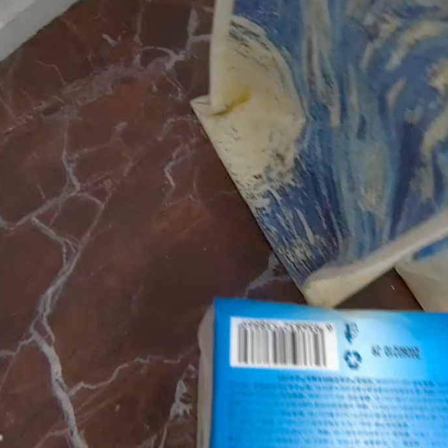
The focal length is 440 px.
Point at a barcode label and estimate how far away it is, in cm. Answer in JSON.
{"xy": [267, 343], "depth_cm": 19.0}
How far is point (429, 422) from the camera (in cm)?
18.8
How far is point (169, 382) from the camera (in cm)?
24.7
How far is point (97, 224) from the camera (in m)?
0.267
